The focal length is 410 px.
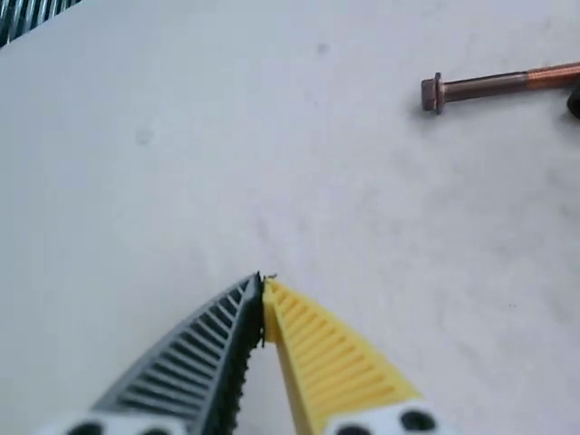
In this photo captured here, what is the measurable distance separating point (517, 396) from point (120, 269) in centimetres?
22.4

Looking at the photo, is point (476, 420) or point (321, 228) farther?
point (321, 228)

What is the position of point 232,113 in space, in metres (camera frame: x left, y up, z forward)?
(0.039, 0.070, 0.269)

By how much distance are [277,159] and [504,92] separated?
12.1cm

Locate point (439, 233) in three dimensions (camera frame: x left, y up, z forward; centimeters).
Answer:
(-6.7, -0.6, 18.5)

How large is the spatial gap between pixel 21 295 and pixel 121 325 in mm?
106

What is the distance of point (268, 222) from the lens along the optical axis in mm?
226

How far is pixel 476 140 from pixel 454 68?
0.151ft

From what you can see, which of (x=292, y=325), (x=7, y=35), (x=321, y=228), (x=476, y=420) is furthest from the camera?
(x=7, y=35)

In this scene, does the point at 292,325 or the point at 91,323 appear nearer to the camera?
the point at 292,325

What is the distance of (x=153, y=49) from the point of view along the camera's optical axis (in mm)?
337

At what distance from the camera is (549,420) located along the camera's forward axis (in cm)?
14.3

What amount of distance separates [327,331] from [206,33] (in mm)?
280

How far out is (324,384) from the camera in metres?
0.089

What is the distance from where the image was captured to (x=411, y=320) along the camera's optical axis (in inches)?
6.90

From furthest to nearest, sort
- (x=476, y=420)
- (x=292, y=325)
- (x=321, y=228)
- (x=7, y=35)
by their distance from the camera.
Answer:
(x=7, y=35)
(x=321, y=228)
(x=476, y=420)
(x=292, y=325)

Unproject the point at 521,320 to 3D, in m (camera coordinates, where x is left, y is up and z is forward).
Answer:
(-0.089, -0.039, 0.159)

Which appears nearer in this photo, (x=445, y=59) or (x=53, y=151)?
(x=445, y=59)

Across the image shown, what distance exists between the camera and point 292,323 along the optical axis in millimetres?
110

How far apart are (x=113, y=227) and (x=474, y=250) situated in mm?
224

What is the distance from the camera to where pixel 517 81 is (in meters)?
0.192

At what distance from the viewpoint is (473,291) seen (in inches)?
6.70

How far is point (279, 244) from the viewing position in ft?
0.713
